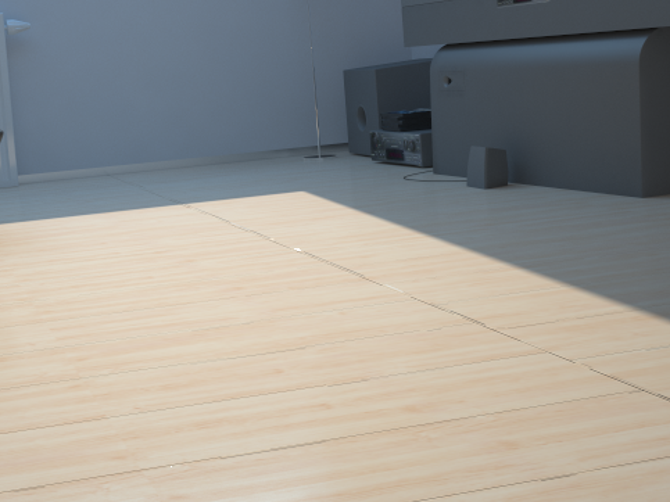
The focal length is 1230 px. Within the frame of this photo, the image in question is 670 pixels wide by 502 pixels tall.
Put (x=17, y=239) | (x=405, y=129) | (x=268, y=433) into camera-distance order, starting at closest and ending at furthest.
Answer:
(x=268, y=433) → (x=17, y=239) → (x=405, y=129)

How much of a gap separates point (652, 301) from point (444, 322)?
1.27 feet

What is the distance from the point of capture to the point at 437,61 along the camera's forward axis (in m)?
4.71

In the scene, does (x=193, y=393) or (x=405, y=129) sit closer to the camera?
(x=193, y=393)

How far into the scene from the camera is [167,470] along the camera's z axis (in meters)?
1.54

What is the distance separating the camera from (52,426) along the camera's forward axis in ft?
5.75

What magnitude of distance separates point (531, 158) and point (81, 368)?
8.00 feet

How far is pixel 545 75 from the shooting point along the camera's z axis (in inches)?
161

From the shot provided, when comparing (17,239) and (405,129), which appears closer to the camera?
(17,239)

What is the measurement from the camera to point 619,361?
1.94 meters

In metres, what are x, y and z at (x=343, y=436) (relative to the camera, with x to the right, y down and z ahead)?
(0.01, 0.24, 1.64)

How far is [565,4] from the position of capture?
398 cm

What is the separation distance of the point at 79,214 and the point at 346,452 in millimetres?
2888

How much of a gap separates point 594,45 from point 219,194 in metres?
1.49

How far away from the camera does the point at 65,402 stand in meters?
1.87

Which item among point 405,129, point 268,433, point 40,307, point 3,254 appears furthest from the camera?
point 405,129

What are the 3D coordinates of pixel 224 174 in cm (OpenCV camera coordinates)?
(-49, -34, 543)

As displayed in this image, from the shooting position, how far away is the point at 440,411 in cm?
173

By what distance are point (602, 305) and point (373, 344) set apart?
466 millimetres

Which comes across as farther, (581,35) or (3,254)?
(581,35)

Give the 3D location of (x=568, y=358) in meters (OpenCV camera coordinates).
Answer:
(0.35, 0.16, 1.97)

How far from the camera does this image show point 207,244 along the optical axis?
338cm

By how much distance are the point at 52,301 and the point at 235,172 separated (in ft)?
9.21
